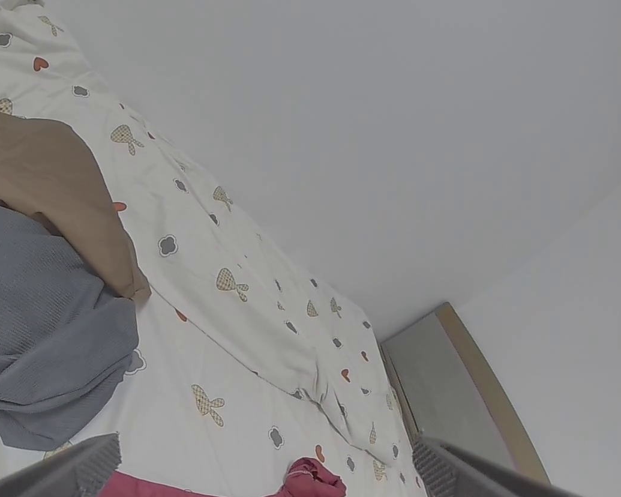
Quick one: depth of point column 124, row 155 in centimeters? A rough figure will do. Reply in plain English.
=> Around 62 centimeters.
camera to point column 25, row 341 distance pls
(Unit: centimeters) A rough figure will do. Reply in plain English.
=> Its depth is about 20 centimeters.
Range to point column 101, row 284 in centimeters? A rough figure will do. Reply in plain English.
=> Somewhere near 30 centimeters.
